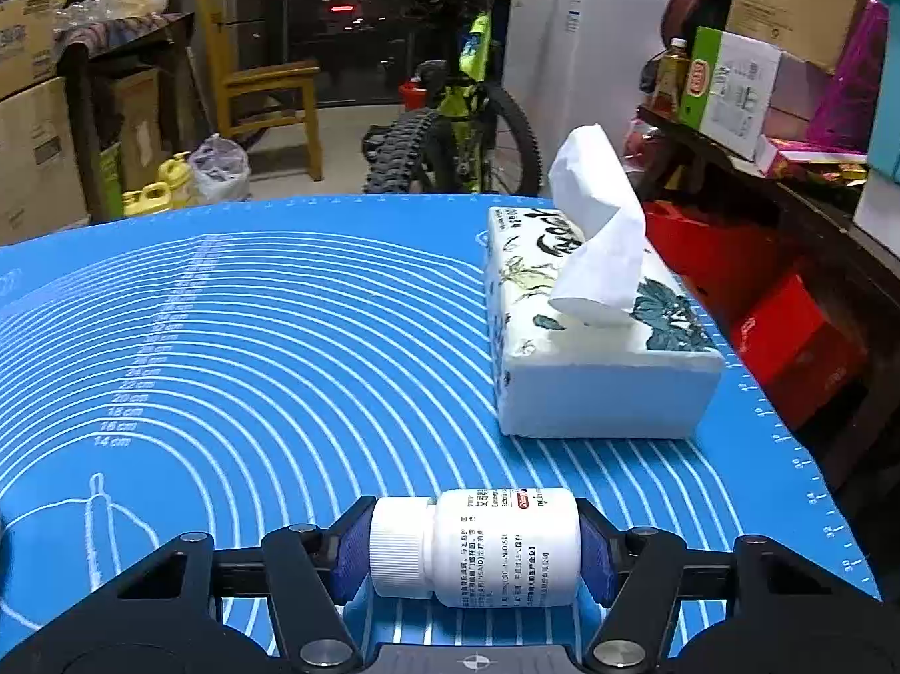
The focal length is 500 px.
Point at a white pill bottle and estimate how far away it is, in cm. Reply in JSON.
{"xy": [473, 547], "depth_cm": 11.8}
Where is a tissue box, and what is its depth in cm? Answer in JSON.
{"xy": [566, 379], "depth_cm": 18.6}
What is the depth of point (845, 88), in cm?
47.2
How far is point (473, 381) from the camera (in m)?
0.237
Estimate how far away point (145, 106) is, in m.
1.028
